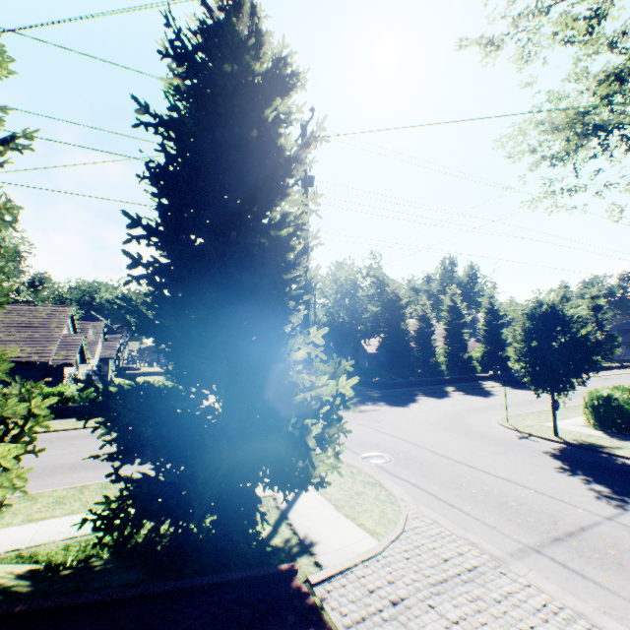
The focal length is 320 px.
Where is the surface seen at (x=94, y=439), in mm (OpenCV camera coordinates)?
(-10160, 5751, 14547)

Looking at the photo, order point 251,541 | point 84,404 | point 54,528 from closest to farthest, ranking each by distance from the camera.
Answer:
point 251,541
point 54,528
point 84,404

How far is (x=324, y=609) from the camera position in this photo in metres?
4.98

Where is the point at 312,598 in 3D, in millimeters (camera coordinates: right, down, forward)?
(-40, 4604, 5125)

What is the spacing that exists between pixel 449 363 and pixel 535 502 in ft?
91.1

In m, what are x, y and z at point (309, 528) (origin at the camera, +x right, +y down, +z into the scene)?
(-0.12, 4.70, 6.95)

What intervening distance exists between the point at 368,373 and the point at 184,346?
27.9 metres

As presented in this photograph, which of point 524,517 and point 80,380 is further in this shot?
point 524,517

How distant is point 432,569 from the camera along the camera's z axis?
566 cm

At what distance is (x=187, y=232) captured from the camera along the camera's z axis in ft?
19.9

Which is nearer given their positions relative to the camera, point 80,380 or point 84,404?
point 80,380

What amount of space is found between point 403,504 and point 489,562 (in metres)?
2.46

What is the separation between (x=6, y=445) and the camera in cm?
476

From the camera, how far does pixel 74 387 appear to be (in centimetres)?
1981

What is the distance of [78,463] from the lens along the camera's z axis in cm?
1150

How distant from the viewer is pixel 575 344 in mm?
12578

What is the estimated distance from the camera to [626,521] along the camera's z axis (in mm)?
7164

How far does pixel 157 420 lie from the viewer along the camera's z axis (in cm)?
533

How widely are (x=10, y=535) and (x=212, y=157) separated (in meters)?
9.17

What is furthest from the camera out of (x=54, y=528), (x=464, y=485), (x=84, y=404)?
(x=84, y=404)

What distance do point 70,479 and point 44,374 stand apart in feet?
52.2

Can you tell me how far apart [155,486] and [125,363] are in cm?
7112

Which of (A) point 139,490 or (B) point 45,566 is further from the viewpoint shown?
(B) point 45,566
